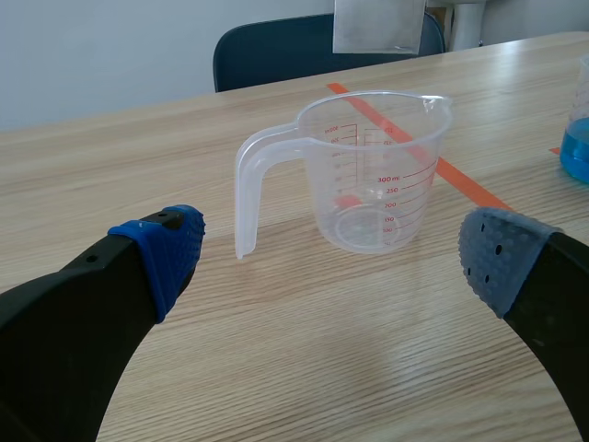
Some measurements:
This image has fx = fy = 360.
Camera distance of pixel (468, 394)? approx. 168 millimeters
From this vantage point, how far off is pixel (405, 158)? approx. 196 millimeters
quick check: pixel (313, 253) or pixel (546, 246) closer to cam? pixel (546, 246)
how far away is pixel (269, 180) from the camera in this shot approx. 347 millimeters
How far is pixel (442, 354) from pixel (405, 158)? approx. 105 millimeters
